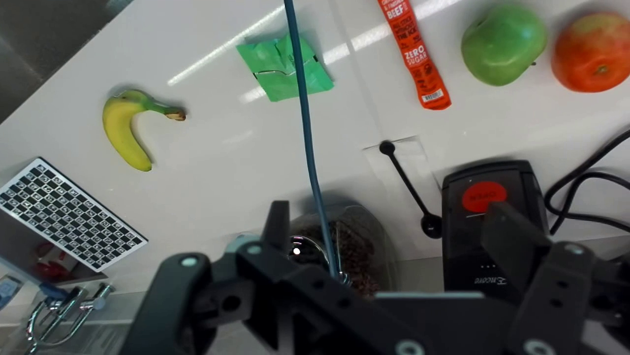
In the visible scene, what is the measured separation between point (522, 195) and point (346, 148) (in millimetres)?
236

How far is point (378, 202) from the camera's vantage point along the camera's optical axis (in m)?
0.592

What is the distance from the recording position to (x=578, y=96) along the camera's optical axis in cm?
39.6

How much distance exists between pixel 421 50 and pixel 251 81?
229mm

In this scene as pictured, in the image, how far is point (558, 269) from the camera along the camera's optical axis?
0.098m

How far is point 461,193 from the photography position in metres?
0.462

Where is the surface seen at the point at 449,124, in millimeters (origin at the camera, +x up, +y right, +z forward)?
(70, 168, 461)

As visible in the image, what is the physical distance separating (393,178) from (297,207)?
0.197 metres

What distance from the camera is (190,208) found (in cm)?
76.3

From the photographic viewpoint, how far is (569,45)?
0.332 metres

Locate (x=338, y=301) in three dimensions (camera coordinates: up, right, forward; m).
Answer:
(-0.029, 0.005, 0.085)

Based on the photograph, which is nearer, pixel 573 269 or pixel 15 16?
pixel 573 269

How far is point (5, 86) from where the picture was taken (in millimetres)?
1895

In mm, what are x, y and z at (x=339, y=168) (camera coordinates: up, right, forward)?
(16, 35, 565)

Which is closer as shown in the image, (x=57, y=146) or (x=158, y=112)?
(x=158, y=112)

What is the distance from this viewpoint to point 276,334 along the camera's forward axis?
10.2 cm

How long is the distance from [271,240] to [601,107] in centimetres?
43.7

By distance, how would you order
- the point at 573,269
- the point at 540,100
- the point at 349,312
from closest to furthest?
the point at 349,312, the point at 573,269, the point at 540,100

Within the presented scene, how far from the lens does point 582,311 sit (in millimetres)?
82

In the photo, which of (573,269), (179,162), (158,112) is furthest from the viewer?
(179,162)

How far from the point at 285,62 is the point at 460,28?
0.202 metres

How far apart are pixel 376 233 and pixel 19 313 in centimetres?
183.2

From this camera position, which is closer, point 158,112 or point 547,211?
point 547,211
